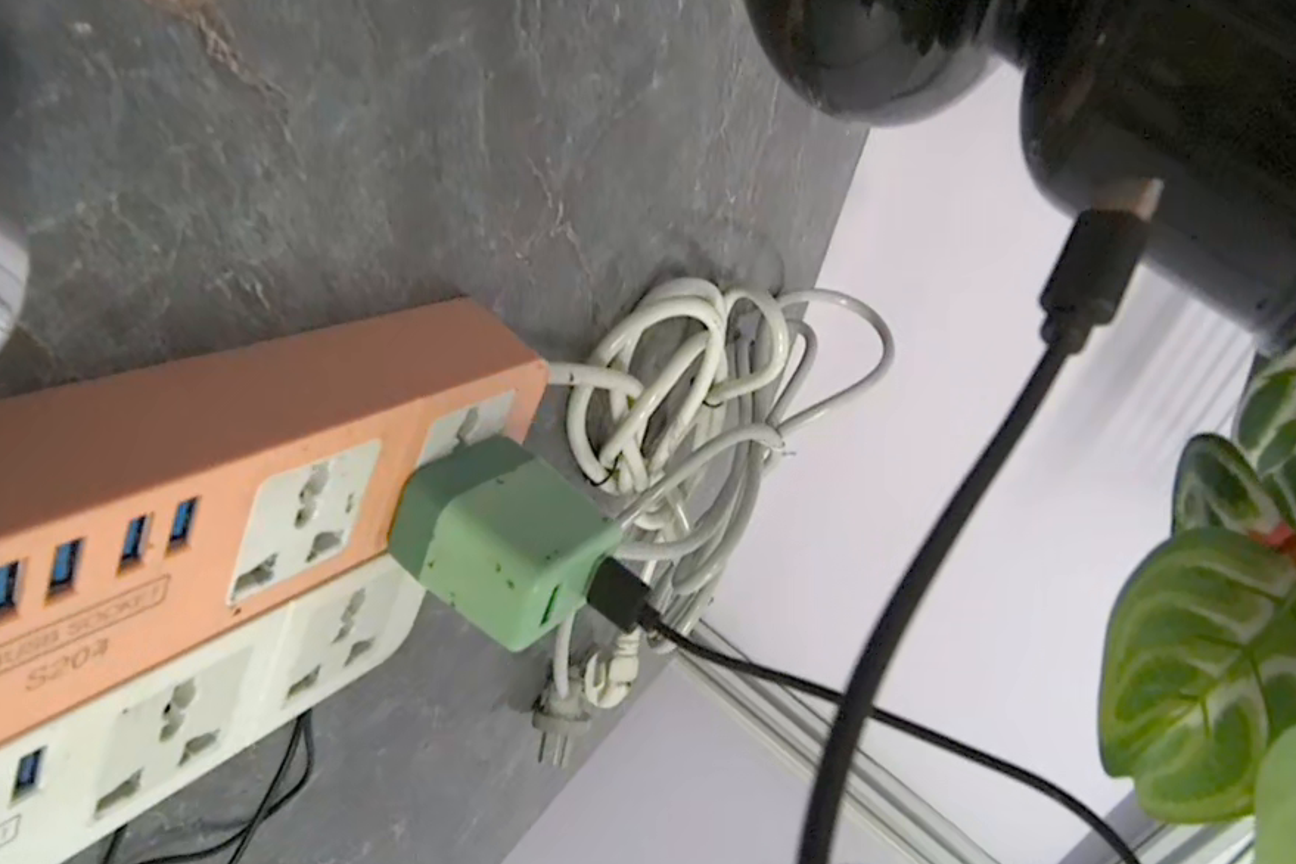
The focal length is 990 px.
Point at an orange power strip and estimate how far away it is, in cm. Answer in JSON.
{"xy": [77, 527], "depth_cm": 16.8}
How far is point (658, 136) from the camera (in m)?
0.336
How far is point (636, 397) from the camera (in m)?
0.398
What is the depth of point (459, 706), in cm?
46.6
